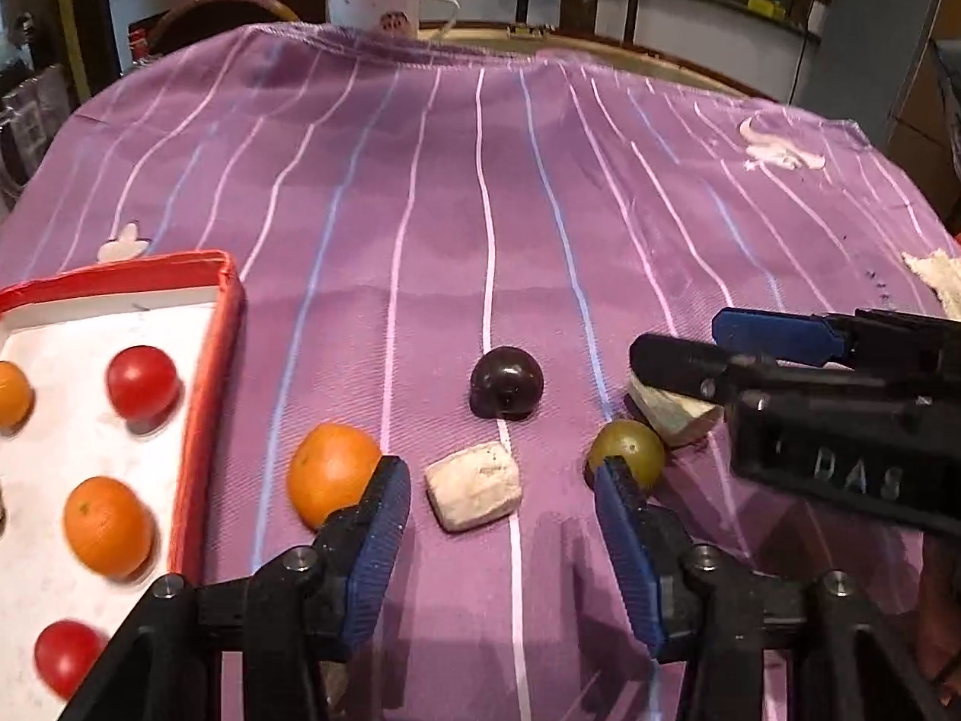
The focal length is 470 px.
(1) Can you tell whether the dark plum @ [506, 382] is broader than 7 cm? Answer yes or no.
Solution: no
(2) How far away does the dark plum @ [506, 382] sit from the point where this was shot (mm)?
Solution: Looks like 169 mm.
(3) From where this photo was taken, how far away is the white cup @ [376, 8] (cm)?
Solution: Around 35.6 cm.
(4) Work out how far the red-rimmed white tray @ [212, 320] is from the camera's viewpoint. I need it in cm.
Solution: Roughly 15.8 cm from the viewpoint.
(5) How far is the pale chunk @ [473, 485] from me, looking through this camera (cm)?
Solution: Around 13.9 cm.
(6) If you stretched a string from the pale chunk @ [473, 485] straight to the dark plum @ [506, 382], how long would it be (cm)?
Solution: 4.3 cm
